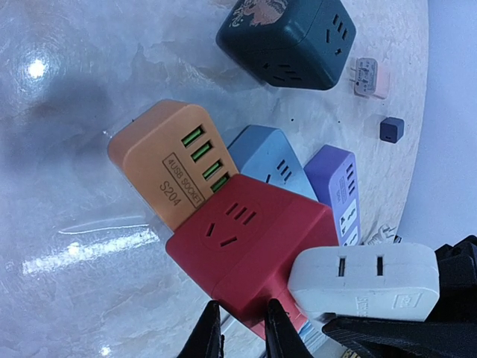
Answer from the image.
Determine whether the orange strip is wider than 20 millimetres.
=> yes
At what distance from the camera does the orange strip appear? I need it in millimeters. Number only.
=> 110
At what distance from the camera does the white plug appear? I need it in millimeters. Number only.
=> 74
